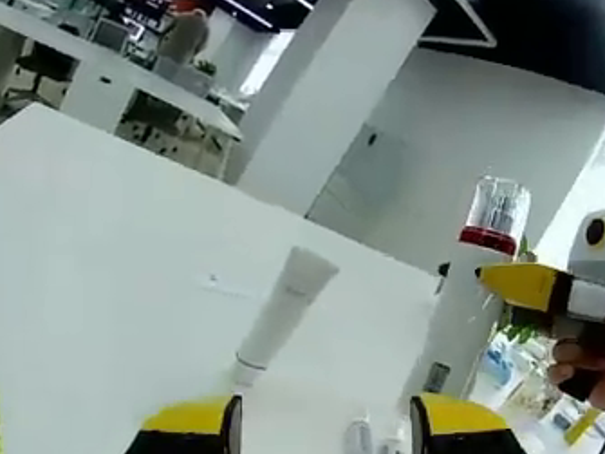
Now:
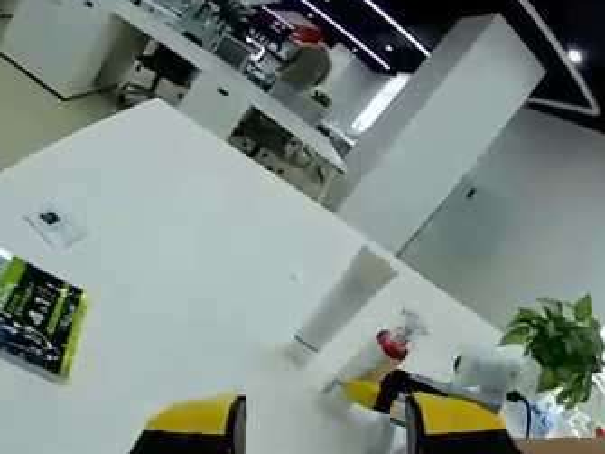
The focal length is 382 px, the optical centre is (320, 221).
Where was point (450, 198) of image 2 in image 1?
[352, 147]
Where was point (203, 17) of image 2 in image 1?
[78, 5]
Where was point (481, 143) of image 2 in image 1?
[377, 89]
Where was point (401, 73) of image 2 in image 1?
[285, 29]
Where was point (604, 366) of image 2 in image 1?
hidden
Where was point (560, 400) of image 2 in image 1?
[511, 337]
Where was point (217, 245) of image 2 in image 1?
[123, 266]
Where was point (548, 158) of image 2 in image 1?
[447, 94]
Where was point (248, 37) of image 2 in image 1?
[125, 17]
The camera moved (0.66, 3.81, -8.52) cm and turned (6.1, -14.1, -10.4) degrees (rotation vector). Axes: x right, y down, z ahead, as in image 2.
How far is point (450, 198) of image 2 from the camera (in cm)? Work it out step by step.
Match in image 1: (352, 147)
Lens distortion: small
With the camera's turn undone = (352, 147) rotated by (-6.1, 14.1, 10.4) degrees = (459, 202)
Shift in x = 459 - 450 = 9 px, too small to triangulate
Estimated depth ≈ 390.5 cm
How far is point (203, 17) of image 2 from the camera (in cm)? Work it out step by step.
Match in image 1: (78, 5)
Lens distortion: too large to triangulate
Estimated depth ≈ 474.6 cm
